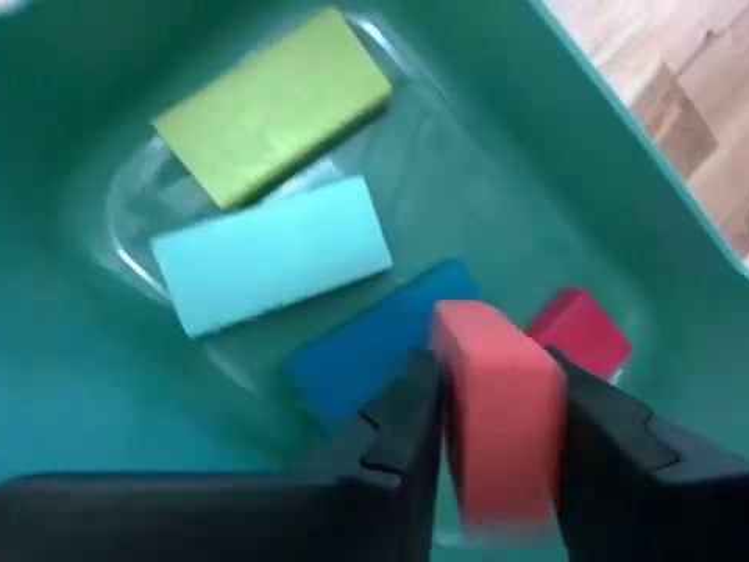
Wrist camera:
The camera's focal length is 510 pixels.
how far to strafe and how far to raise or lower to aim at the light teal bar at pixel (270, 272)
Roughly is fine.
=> left 58 millimetres / up 10 millimetres
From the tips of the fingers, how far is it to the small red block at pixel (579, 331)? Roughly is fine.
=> roughly 71 millimetres
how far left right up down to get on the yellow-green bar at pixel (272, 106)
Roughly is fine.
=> left 56 millimetres / up 54 millimetres
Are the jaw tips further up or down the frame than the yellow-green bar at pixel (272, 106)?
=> down
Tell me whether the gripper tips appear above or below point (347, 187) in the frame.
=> below
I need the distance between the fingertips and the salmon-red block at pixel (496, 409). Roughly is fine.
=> roughly 32 millimetres
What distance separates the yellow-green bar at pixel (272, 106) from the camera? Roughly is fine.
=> roughly 140 millimetres
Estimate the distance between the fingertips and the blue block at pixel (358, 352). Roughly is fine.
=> roughly 52 millimetres
